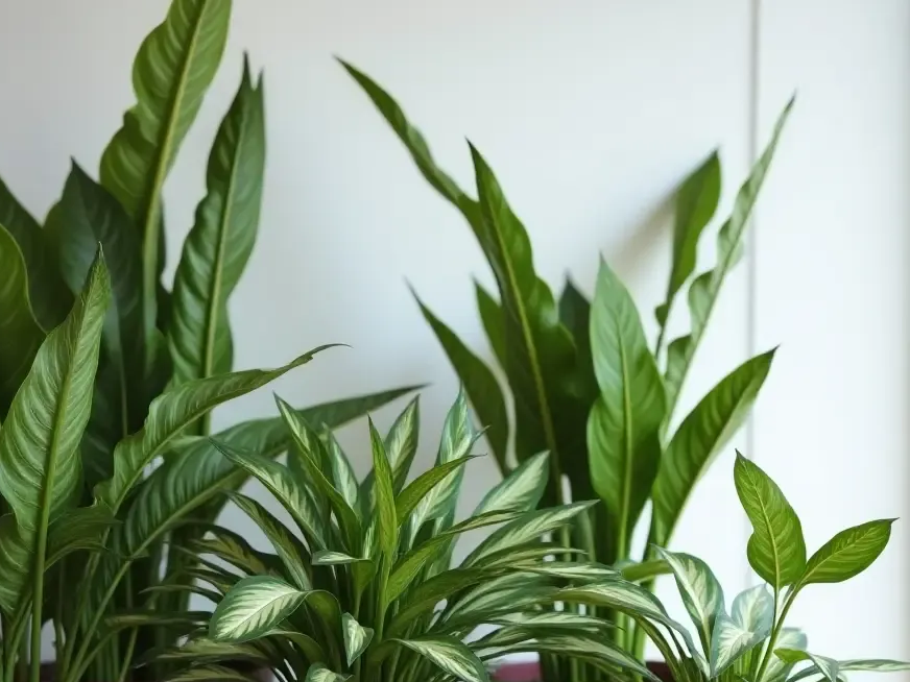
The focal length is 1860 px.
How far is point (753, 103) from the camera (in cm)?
162.7
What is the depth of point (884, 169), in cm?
163.0
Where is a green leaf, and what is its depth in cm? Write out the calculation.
Position in the image: (527, 335)
Edges: (473, 145), (559, 497)
Span in pixels = √((559 − 473)² + (497 − 145)²) = 362 px
Actual span ≈ 28.5 cm
Depth = focal length × actual span ÷ span in pixels = 1860 × 28.5 ÷ 362 = 146.4 cm
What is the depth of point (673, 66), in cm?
162.7
